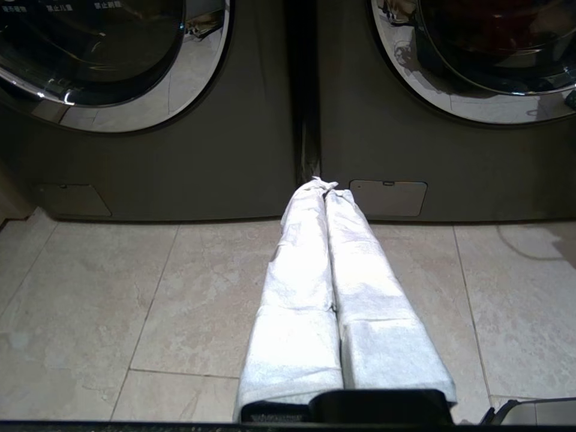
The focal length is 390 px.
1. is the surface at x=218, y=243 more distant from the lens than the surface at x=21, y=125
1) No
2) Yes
2
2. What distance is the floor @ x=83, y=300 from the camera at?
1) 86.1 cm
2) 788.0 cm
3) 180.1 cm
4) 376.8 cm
1
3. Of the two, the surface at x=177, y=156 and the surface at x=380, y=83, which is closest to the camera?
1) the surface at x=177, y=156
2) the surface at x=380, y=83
2
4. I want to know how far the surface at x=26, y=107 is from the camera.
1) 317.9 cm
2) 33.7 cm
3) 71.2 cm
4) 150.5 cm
3
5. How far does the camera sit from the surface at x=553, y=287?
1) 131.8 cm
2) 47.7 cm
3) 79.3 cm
3
